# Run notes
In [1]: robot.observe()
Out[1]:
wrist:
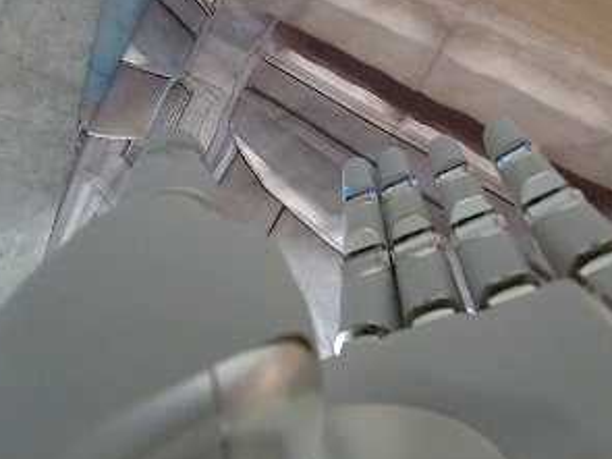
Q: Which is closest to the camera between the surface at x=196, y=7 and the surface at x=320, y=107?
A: The surface at x=320, y=107.
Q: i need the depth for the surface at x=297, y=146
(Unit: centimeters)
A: Around 74.2 centimetres.
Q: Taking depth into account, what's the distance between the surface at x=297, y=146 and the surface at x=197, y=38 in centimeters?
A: Around 35.4 centimetres.
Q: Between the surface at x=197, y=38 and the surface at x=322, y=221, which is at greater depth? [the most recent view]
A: The surface at x=197, y=38.
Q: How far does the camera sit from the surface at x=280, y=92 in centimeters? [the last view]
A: Around 76.9 centimetres.
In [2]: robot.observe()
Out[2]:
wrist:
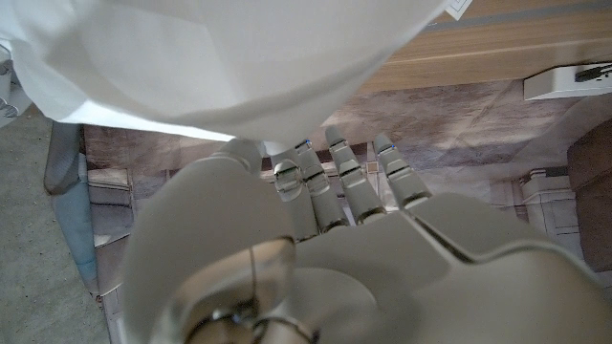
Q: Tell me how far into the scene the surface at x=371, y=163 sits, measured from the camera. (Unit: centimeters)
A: Around 52.8 centimetres.
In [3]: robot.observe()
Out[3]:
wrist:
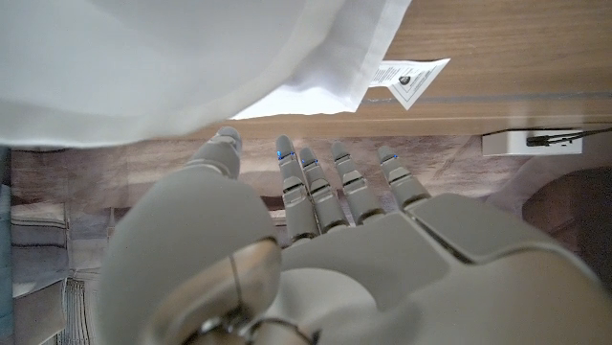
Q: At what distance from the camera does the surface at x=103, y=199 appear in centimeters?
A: Around 59.1 centimetres.
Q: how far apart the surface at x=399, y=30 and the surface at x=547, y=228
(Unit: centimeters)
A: Around 65.7 centimetres.
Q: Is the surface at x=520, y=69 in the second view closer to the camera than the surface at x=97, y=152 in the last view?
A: Yep.
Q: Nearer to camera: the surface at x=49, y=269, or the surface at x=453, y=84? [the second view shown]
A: The surface at x=453, y=84.
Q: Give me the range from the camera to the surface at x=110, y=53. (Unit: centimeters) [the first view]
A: Around 96.8 centimetres.
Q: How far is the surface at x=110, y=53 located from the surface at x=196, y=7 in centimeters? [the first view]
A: Around 19.5 centimetres.
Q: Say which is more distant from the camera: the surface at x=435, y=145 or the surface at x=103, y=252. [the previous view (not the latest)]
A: The surface at x=103, y=252.
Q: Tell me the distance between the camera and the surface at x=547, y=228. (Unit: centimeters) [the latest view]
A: Around 49.5 centimetres.
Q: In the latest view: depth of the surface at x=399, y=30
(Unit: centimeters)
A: Around 13.0 centimetres.
